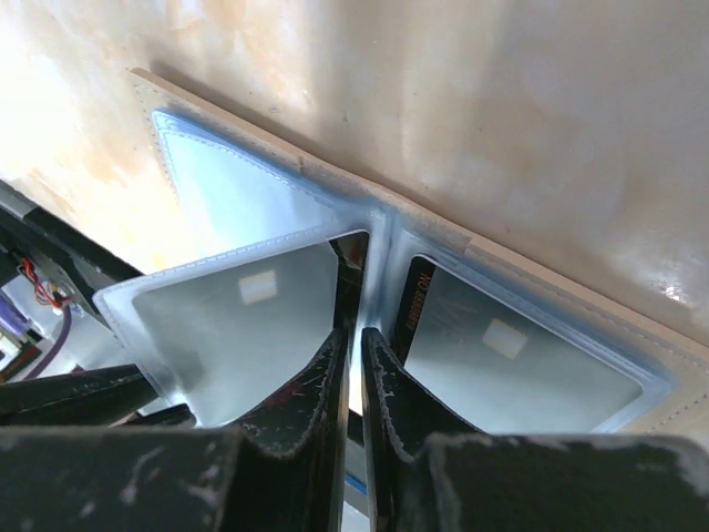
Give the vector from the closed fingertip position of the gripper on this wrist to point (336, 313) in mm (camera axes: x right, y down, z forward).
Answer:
(-6, -8, -10)

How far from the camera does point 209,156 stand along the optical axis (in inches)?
4.97

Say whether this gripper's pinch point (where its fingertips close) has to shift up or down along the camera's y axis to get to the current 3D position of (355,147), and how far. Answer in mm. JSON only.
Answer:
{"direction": "up", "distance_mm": 48}

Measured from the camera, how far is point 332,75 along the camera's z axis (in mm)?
97

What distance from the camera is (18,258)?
0.39m

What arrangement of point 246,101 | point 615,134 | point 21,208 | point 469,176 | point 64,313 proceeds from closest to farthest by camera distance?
point 615,134 < point 469,176 < point 246,101 < point 21,208 < point 64,313

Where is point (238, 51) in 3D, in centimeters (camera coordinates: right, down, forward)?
(-2.6, -4.8, 10.8)

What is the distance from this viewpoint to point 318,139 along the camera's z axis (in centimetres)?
11.2

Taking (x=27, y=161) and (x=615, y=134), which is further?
(x=27, y=161)

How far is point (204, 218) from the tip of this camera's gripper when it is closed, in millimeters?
62

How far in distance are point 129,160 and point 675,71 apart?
0.17 m

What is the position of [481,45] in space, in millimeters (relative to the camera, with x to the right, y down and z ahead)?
(20, -35, 75)

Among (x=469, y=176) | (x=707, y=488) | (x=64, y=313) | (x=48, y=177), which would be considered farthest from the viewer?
(x=64, y=313)

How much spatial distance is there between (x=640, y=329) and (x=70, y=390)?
0.413 feet

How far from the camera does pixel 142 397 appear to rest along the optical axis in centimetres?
13.0

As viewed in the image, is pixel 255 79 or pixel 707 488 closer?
pixel 707 488

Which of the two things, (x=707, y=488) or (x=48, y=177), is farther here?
(x=48, y=177)

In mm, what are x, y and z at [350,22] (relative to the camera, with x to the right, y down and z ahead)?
(-1, -44, 87)

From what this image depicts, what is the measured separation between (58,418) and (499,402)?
107 mm

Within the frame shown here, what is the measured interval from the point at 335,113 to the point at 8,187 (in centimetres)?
34.7

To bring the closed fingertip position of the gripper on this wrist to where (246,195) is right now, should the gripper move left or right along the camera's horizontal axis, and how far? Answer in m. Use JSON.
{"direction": "left", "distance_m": 0.029}

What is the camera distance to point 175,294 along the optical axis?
0.11m

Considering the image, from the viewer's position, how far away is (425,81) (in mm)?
86

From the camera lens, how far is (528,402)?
0.12 metres

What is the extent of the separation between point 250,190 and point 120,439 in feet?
0.33

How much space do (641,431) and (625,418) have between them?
0.75 inches

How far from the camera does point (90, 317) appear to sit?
437 millimetres
